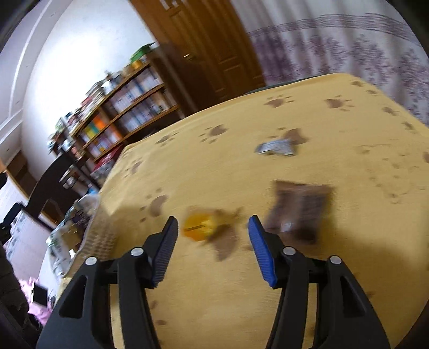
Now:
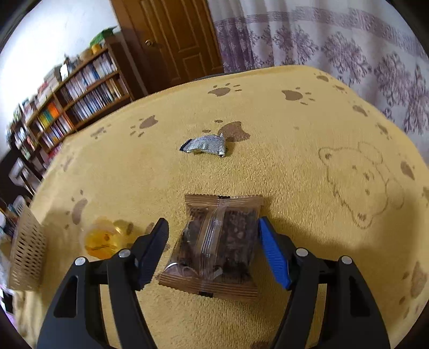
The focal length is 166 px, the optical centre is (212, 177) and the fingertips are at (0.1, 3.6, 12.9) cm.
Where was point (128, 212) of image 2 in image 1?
[216, 201]
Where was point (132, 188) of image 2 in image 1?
[215, 182]
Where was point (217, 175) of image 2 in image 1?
[289, 169]
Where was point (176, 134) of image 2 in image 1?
[245, 140]
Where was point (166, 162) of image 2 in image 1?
[243, 161]
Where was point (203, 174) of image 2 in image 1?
[278, 169]
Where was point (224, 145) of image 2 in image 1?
[291, 146]
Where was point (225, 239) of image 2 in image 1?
[304, 212]
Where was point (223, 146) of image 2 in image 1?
[291, 148]
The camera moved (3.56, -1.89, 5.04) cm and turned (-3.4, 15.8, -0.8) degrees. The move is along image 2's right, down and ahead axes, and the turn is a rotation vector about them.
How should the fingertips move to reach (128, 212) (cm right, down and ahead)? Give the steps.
Match in image 1: (216, 201)
Lens distortion: too large to triangulate
Estimated depth: about 16.0 cm
Right of the camera: about -9.1 cm
Down from the camera: about 3.8 cm
Offset = (right, down, depth) - fingertips = (-9.1, 3.8, 16.0) - (0.1, 3.6, 12.9) = (-9.2, 0.2, 3.1) cm
Between the fingers? no
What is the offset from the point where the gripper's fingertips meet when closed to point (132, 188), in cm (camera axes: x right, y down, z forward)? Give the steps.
Match in image 1: (215, 182)
Lens distortion: too large to triangulate
Estimated depth: about 18.1 cm
Right of the camera: about -9.7 cm
Down from the camera: about 1.3 cm
Offset = (right, down, depth) - fingertips = (-9.7, 1.3, 18.1) - (0.1, 3.6, 12.9) = (-9.8, -2.3, 5.2) cm
Between the fingers? no
